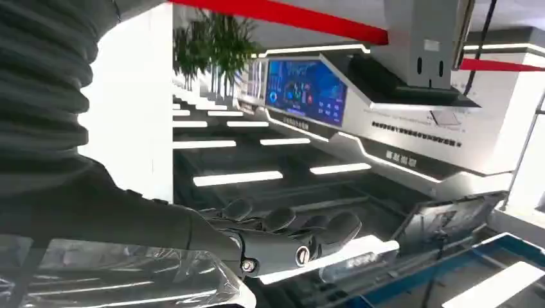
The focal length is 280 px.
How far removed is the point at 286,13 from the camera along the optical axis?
2.248ft
